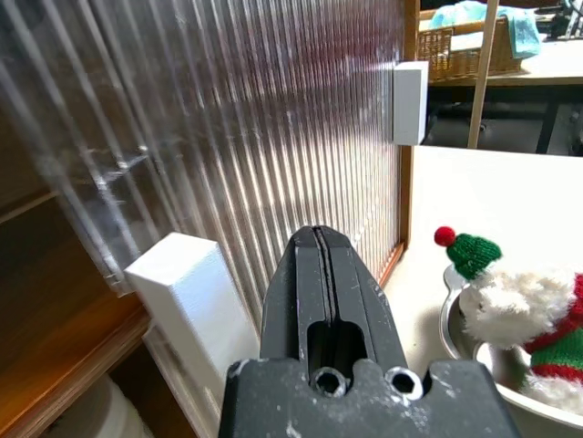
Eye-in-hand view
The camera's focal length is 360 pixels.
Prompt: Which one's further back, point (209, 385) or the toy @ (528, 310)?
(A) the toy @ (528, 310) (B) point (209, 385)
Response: (A)

